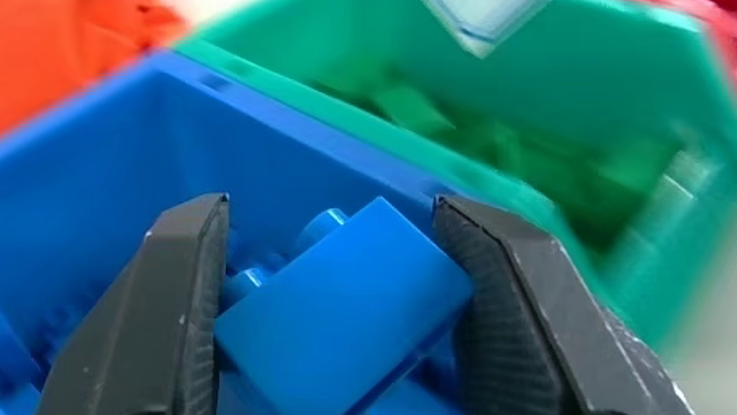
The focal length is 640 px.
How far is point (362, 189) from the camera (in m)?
0.163
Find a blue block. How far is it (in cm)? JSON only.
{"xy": [328, 317], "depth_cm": 7.9}
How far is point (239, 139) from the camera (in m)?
0.192
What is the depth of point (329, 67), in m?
0.275
